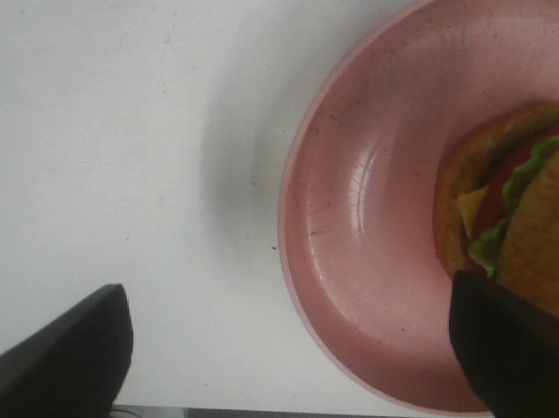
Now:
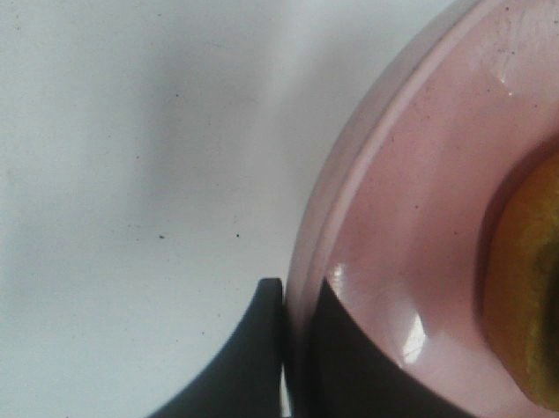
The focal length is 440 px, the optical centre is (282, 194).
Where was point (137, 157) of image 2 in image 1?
[258, 196]
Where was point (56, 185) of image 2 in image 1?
[199, 218]
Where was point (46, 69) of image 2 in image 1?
[191, 134]
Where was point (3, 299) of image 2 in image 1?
[165, 300]
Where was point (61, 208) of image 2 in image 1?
[202, 235]
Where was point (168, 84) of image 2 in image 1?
[282, 136]
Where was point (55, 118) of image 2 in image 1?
[198, 169]
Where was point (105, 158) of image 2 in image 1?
[233, 198]
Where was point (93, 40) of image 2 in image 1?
[224, 109]
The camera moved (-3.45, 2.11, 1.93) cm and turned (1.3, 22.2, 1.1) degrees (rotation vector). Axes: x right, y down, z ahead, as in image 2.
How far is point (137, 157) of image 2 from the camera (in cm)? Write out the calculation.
In image 1: (258, 196)
Lens distortion: small
Corrected for the turn = (258, 196) rotated by (-1.3, -22.2, -1.1) degrees = (74, 209)
Disparity in x = 74 - 137 = -63 px
Pixels from centre = 74 - 282 = -208 px
Depth = (focal length · move right - pixels from centre · move ahead) / disparity = (440 · (-3.45) - (-208) · 1.93) / (-63) = (-1518 - (-401.44)) / (-63) = -1116.56 / (-63) = 17.7 cm
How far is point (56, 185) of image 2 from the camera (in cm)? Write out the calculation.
In image 1: (199, 218)
Lens distortion: small
Corrected for the turn = (199, 218) rotated by (-1.3, -22.2, -1.1) degrees = (-2, 237)
Disparity in x = -2 - 56 = -58 px
Pixels from centre = -2 - 282 = -284 px
Depth = (focal length · move right - pixels from centre · move ahead) / disparity = (440 · (-3.45) - (-284) · 1.93) / (-58) = (-1518 - (-548.12)) / (-58) = -969.88 / (-58) = 16.7 cm
